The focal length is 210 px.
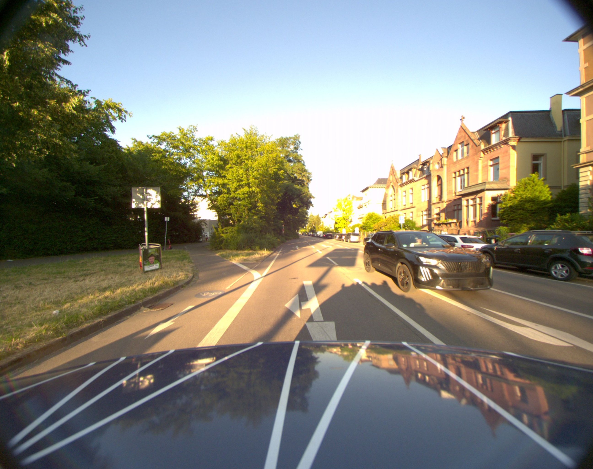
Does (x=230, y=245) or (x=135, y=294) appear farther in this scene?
(x=230, y=245)

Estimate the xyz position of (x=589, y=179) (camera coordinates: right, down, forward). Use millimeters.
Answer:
(18678, -3681, 13342)

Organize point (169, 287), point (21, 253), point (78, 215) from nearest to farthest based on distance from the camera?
point (169, 287) → point (21, 253) → point (78, 215)

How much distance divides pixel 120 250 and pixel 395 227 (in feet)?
112

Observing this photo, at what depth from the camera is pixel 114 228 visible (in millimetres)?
17894

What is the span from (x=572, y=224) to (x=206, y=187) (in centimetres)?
2571

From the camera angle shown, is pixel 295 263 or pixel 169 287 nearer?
pixel 169 287

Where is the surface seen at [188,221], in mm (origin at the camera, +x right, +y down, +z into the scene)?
(-17983, -2528, 34175)

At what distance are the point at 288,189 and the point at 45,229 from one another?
24.8 meters

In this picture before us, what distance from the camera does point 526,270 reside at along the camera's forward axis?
748 cm

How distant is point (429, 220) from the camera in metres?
31.8

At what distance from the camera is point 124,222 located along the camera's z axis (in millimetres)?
19130

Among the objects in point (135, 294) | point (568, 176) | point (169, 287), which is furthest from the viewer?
point (568, 176)

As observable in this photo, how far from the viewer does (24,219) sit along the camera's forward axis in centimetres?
1256

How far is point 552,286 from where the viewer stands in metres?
6.26

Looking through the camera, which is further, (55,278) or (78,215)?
(78,215)

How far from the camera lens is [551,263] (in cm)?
680

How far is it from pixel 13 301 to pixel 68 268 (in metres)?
5.28

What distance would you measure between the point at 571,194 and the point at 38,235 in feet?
125

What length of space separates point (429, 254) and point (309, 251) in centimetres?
1287

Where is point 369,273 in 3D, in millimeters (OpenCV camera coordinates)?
(2576, 1305, 7495)

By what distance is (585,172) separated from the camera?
44.3ft

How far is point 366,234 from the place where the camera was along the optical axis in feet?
140
